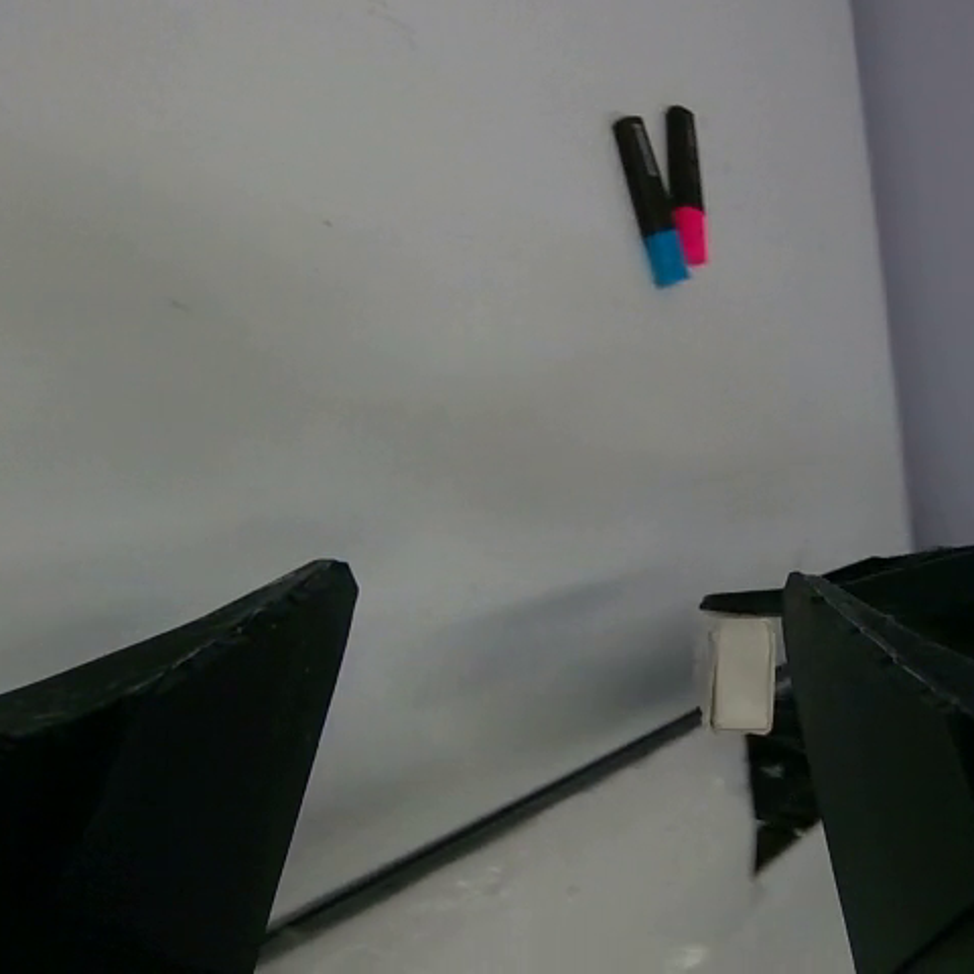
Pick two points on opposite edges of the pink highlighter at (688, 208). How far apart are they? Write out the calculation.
True span ≈ 10.7 cm
Endpoints: (677, 106), (695, 265)
Span in the image = √((695 − 677)² + (265 − 106)²) = 160 px
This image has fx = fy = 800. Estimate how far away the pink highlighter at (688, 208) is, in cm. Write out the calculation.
Depth = focal length × true span ÷ span in the image = 800 × 10.7 ÷ 160 = 53.5 cm
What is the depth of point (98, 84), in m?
0.281
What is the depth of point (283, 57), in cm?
33.4
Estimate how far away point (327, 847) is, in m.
0.325
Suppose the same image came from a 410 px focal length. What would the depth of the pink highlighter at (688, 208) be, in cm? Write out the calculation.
Depth = focal length × true span ÷ span in the image = 410 × 10.7 ÷ 160 = 27.4 cm
